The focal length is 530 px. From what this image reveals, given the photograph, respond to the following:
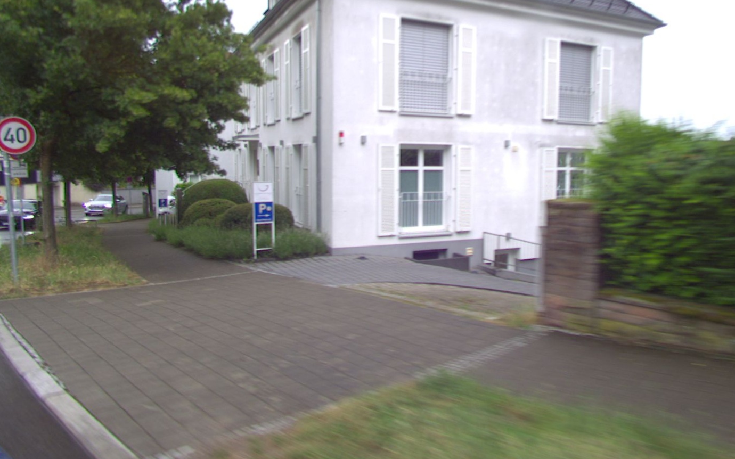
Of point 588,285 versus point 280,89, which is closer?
point 588,285

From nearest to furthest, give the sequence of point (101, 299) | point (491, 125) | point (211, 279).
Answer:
point (101, 299), point (211, 279), point (491, 125)

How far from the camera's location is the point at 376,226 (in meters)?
12.9

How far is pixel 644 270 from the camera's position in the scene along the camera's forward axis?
5.22m

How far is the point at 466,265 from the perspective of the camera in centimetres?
1322

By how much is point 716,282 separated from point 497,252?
1006 cm

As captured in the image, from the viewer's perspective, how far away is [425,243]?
13550mm

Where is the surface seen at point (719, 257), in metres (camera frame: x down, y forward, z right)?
(0.26, 4.69, 3.27)

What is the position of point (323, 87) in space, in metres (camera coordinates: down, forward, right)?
(-3.34, 12.79, -1.06)

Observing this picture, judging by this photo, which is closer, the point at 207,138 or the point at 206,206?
the point at 207,138

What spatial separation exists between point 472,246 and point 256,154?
9.93 meters

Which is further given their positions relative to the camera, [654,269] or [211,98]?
[211,98]

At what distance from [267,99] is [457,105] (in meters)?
7.87

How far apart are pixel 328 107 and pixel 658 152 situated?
340 inches

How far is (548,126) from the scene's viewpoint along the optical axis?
48.0 feet

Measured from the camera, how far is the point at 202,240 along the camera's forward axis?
13.5 metres

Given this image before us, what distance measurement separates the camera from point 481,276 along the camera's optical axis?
12.4m

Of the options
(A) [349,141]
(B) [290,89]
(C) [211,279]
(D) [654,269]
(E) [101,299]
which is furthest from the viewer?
(B) [290,89]

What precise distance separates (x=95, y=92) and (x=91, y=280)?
3521 mm

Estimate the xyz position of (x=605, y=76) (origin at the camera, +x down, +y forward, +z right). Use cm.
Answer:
(-445, 1519, 716)

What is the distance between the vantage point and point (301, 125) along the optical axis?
48.3ft

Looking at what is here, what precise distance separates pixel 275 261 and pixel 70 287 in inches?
154

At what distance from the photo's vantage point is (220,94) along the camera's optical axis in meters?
10.4
